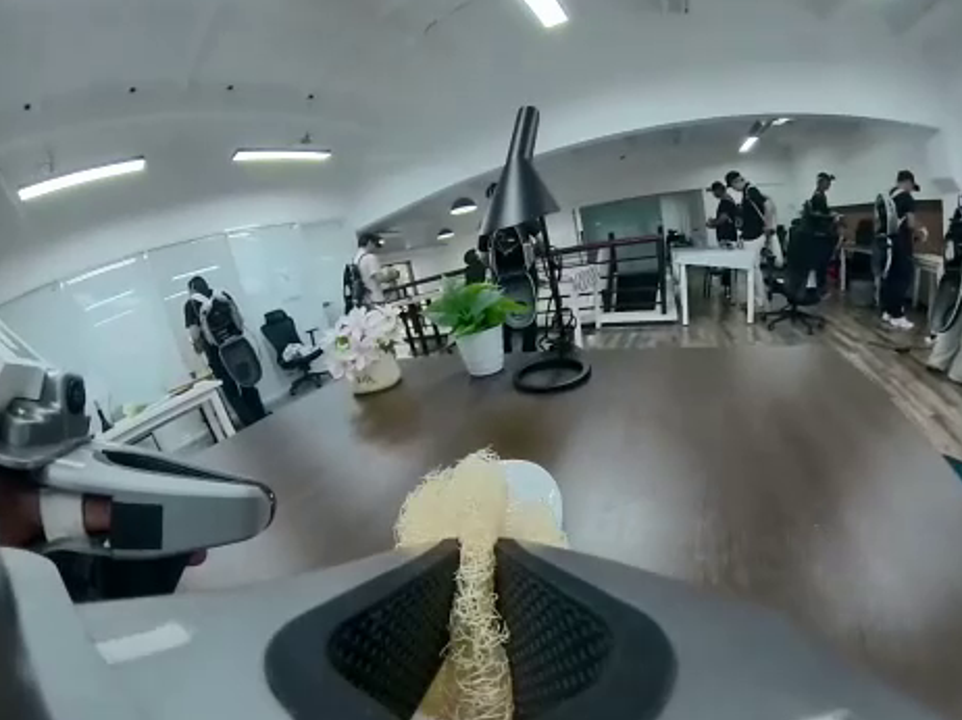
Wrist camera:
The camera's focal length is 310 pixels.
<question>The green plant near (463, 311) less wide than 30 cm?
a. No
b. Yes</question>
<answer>b.</answer>
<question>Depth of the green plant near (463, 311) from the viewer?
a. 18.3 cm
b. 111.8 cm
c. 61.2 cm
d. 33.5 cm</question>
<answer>c.</answer>
